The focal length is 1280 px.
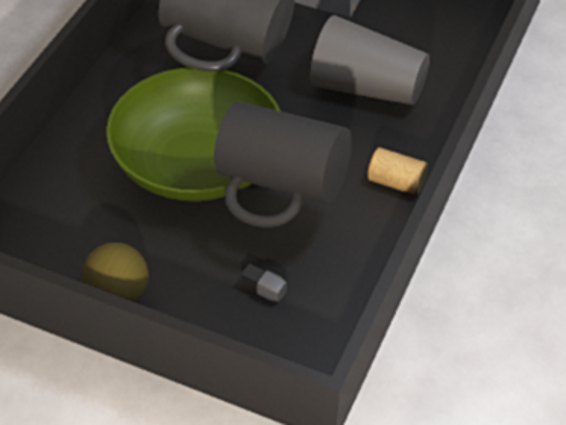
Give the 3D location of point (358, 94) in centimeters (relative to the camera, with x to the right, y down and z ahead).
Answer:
(7.6, -11.8, 128.3)

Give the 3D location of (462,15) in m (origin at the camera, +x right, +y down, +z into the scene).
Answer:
(0.192, -0.210, 1.367)

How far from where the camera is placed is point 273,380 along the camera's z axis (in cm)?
99.3

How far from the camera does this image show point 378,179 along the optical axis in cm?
118.8

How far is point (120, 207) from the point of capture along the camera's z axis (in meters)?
1.179

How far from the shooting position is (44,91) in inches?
48.05

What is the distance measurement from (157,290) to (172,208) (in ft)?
0.313

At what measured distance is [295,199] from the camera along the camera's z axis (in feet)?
3.596

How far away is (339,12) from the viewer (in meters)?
1.362

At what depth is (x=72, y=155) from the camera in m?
1.221

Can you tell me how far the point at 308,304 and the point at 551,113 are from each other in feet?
1.130

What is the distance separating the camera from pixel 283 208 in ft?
3.875
